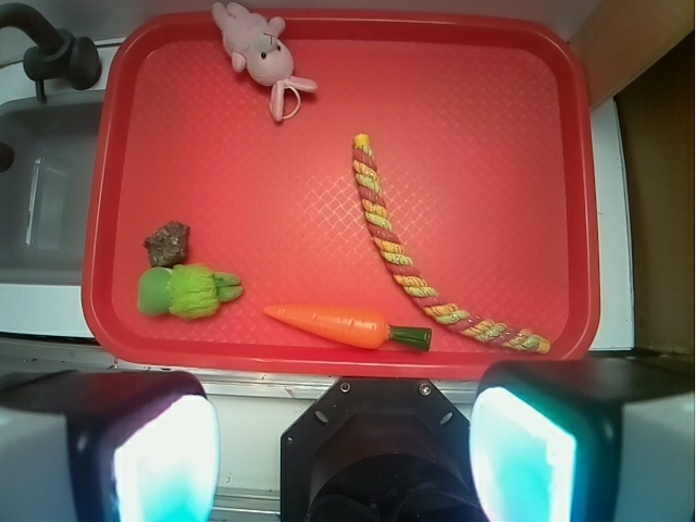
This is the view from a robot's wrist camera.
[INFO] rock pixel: (165, 243)
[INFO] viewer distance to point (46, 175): 31cm
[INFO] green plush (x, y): (185, 291)
